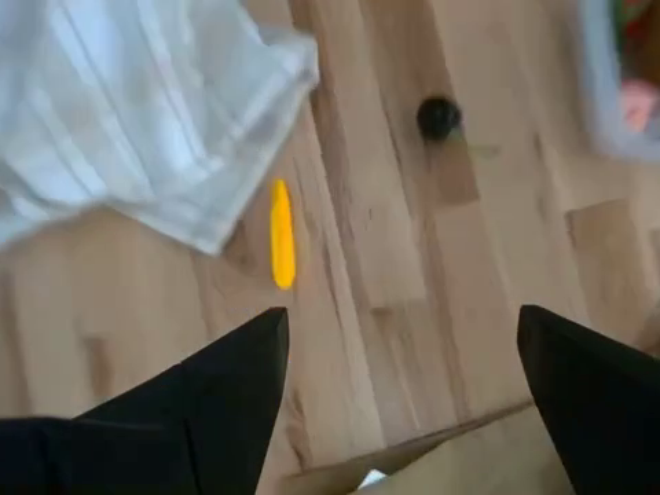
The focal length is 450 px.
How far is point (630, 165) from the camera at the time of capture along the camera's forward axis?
0.800 ft

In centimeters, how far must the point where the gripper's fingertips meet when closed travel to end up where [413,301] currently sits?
15.7

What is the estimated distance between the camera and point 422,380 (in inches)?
10.15

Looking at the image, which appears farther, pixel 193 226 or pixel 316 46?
pixel 193 226

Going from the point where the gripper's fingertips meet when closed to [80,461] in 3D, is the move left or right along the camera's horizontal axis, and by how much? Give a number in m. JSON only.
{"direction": "left", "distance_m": 0.042}

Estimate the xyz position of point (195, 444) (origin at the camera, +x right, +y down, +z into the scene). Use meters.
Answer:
(-0.018, 0.027, 0.062)

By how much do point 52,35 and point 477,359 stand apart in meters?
0.288

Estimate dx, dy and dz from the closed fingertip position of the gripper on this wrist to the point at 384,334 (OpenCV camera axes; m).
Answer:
(0.013, 0.033, 0.156)

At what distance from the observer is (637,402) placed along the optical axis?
6.2 cm

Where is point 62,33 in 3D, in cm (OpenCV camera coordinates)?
(-13.8, -11.1, 24.1)

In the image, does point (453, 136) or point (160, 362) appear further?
point (160, 362)

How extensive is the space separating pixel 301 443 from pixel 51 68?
248mm

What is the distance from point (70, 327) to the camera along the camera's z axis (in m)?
0.299

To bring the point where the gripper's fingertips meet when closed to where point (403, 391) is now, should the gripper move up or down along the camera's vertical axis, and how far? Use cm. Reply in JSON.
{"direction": "down", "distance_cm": 6.6}

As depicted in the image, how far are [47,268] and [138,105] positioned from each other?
0.130 metres

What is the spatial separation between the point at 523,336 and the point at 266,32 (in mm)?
230

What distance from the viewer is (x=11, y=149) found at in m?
0.250

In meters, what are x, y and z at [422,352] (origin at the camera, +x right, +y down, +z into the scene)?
(0.055, 0.062, 0.259)

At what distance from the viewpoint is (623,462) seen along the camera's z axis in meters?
0.066

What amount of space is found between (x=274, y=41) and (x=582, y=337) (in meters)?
0.234

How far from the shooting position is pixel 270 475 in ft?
0.887

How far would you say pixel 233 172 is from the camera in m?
0.279

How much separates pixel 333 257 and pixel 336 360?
6.2cm

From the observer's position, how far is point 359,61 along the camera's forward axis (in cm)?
27.8

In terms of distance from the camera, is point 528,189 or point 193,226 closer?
point 528,189
